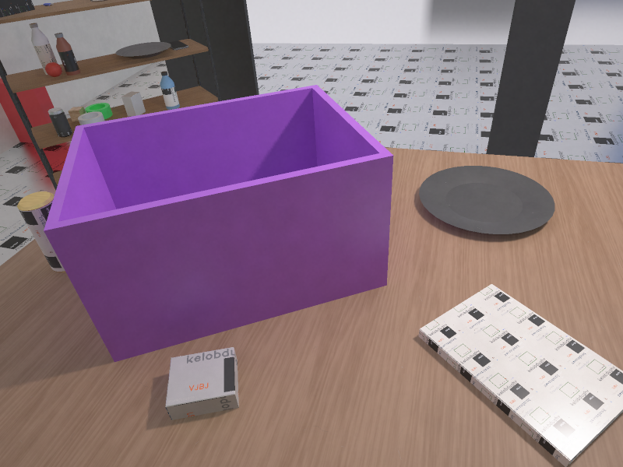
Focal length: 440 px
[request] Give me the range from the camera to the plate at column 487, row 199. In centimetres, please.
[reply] 83.1
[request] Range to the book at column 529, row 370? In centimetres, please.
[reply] 51.7
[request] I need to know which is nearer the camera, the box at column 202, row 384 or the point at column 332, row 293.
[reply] box at column 202, row 384
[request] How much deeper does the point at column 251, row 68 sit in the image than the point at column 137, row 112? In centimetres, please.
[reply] 51.5
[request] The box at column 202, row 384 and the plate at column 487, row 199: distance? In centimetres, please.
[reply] 61.0
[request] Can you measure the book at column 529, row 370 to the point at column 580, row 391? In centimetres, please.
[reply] 5.3
